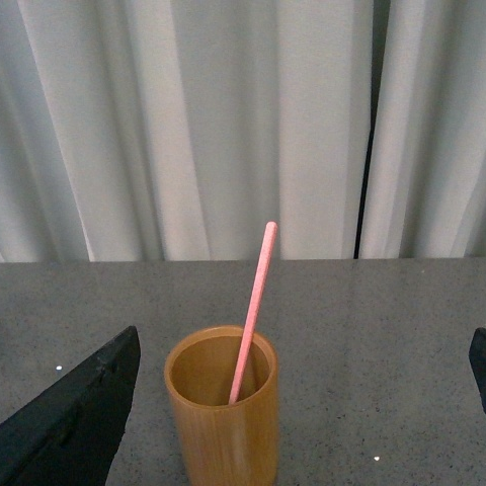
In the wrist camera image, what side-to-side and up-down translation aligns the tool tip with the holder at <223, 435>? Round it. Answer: Before approaching the holder at <223, 435>, the arm must first move 4 cm to the left and 18 cm down.
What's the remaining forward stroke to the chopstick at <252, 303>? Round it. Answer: The along-axis distance from the fingertips to the chopstick at <252, 303> works out to 17 cm.
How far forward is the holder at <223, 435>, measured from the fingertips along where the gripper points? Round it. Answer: The approach-axis offset between the TCP and the holder at <223, 435> is 10 cm.
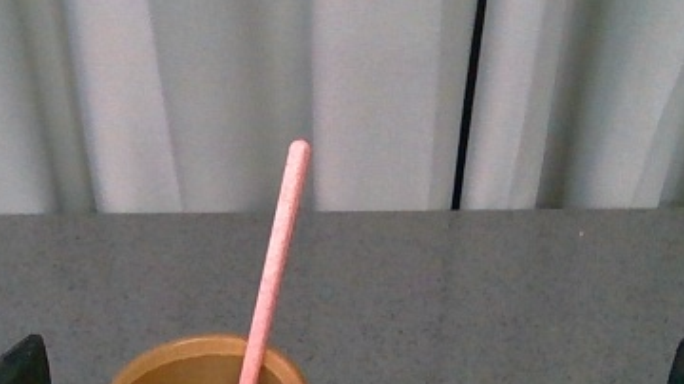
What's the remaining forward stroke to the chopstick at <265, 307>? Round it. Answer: The along-axis distance from the fingertips to the chopstick at <265, 307> works out to 17 cm.
